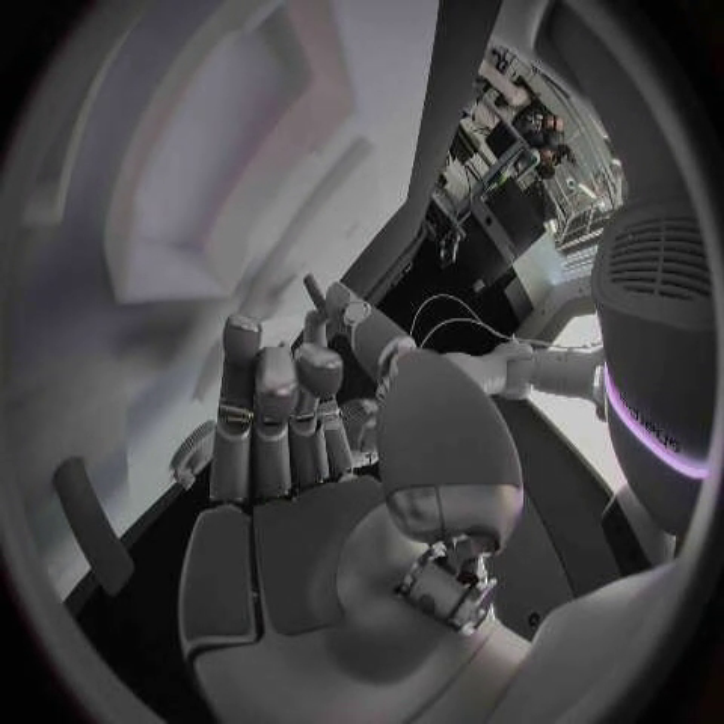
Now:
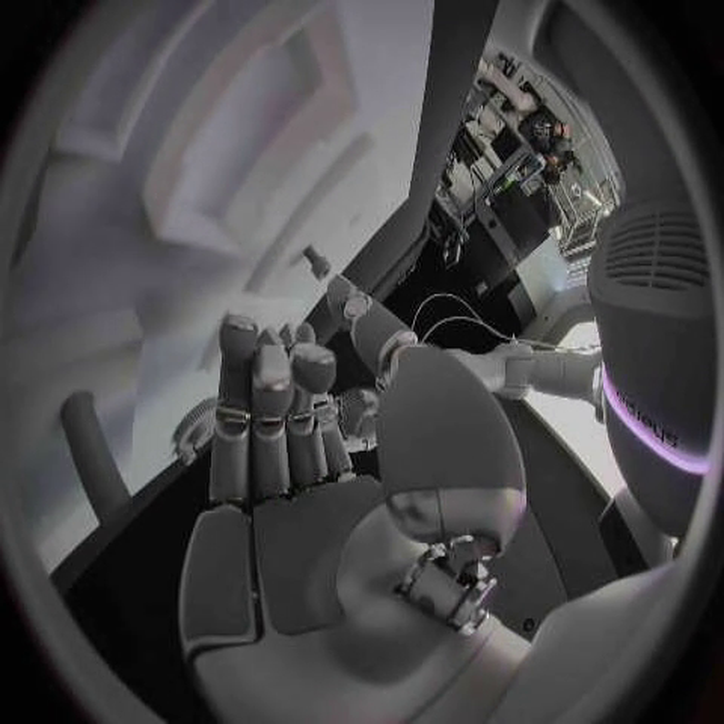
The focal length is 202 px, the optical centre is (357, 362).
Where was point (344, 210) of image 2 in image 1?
[340, 222]
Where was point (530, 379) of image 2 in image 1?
[531, 379]
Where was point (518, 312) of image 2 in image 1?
[514, 307]
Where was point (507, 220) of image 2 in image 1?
[503, 217]
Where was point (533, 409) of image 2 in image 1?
[534, 407]
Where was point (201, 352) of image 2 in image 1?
[194, 380]
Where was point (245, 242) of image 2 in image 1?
[231, 268]
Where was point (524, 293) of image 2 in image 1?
[520, 288]
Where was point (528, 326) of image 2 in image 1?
[525, 320]
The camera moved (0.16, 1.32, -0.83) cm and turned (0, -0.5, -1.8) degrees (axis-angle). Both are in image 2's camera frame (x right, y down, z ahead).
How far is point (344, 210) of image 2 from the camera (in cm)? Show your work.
In image 1: (340, 222)
Lens distortion: too large to triangulate
Estimated depth ≈ 13.6 cm
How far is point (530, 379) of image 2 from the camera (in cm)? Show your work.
In image 1: (531, 379)
Lens distortion: too large to triangulate
Estimated depth ≈ 38.5 cm
